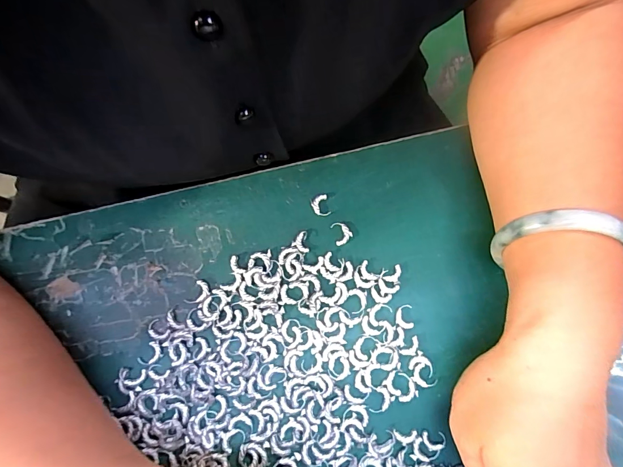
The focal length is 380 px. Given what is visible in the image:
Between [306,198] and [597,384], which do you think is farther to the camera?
[306,198]

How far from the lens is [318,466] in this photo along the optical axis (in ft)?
0.73

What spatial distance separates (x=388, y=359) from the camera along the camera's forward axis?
23.2 centimetres

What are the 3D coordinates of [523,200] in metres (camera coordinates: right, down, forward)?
(0.114, -0.017, 0.195)

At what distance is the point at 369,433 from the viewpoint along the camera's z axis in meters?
0.23

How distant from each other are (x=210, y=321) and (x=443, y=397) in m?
0.15

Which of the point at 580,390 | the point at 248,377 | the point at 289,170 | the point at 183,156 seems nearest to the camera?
the point at 580,390

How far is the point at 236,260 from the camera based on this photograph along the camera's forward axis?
0.822 feet

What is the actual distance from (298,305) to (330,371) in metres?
0.04

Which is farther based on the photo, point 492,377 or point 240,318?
point 240,318

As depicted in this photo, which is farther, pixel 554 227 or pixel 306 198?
pixel 306 198

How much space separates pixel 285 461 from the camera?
22.5cm

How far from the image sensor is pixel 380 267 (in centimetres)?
24.4

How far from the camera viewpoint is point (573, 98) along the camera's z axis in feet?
0.60

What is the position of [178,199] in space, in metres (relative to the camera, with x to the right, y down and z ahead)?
(-0.088, -0.023, 0.264)

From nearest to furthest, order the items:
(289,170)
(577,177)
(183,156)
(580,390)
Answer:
(580,390) < (577,177) < (183,156) < (289,170)

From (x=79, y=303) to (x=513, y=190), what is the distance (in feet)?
0.89

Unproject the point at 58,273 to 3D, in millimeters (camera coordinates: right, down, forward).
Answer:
(-162, 26, 260)

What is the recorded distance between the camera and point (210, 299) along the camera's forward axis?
0.812 ft

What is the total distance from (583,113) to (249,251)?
0.671 feet

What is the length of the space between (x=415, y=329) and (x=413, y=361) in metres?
0.02

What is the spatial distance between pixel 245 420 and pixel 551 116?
9.52 inches

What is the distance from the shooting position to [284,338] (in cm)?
23.8
